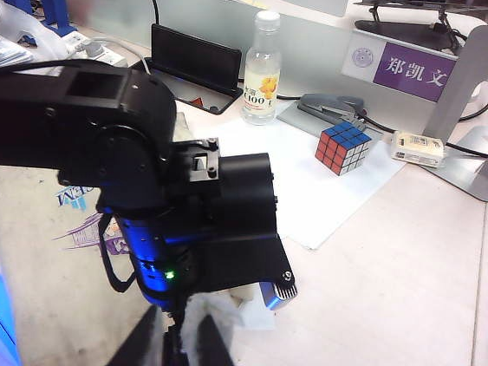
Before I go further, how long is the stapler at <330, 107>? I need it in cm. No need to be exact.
Around 12 centimeters
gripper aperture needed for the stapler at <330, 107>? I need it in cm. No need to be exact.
Around 5 centimeters
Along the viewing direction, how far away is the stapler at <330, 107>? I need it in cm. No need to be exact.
Around 77 centimeters
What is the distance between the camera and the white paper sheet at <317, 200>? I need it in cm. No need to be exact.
Around 62 centimeters
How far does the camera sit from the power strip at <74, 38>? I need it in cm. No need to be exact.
Around 93 centimeters
